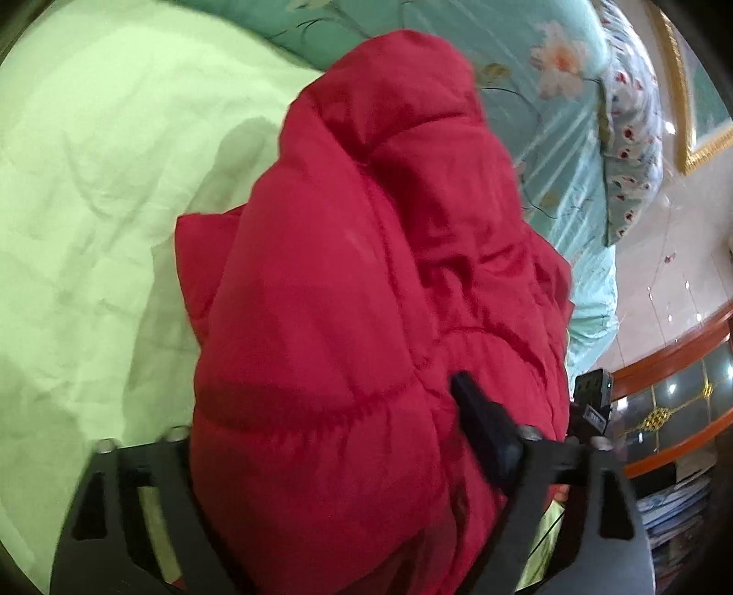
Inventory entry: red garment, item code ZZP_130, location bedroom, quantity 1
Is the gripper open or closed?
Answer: open
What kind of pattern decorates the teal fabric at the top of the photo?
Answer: a floral pattern
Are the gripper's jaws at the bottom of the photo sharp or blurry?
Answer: blurry
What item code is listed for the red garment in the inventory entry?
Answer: ZZP_130
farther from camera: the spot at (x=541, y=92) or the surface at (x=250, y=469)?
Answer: the spot at (x=541, y=92)
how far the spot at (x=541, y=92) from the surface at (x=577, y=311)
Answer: approximately 797 mm
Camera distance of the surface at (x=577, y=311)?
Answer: approximately 727 mm
